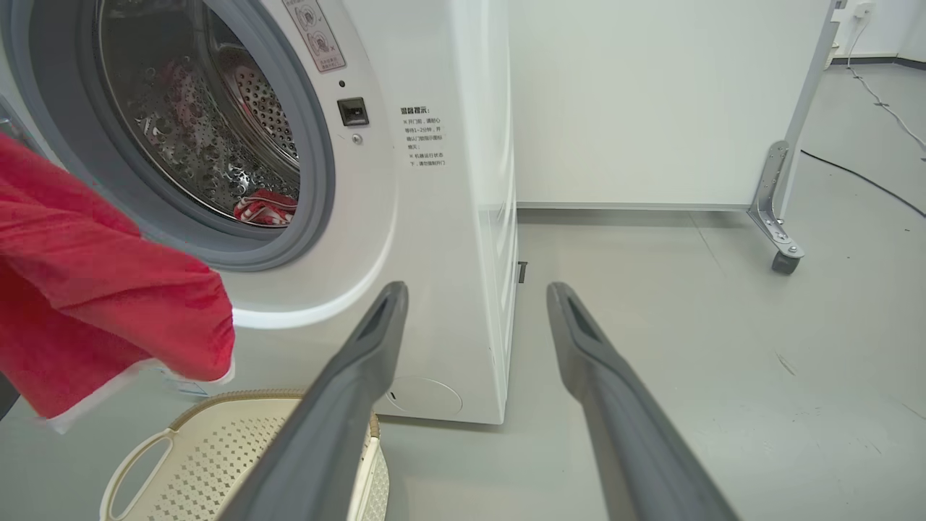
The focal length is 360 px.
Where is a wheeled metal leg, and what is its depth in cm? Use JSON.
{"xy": [789, 254], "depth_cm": 67.7}
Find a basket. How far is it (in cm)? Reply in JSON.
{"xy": [220, 435], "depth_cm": 46.0}
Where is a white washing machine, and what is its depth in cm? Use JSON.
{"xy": [326, 102], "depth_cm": 27.4}
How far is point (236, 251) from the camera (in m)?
0.396
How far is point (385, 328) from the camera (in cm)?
8.4
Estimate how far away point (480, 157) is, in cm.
28.0
